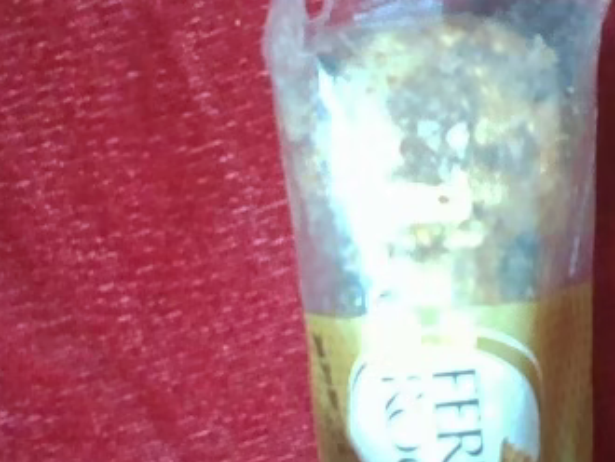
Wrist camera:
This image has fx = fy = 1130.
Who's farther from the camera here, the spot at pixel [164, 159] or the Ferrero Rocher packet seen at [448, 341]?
the spot at pixel [164, 159]

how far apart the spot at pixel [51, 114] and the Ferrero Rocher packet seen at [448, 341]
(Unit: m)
0.082 m

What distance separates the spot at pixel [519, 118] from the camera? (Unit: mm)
136 mm

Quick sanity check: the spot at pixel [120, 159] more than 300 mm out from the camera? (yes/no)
no

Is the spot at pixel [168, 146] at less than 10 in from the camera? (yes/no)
yes

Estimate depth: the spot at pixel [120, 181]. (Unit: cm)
18.1 cm

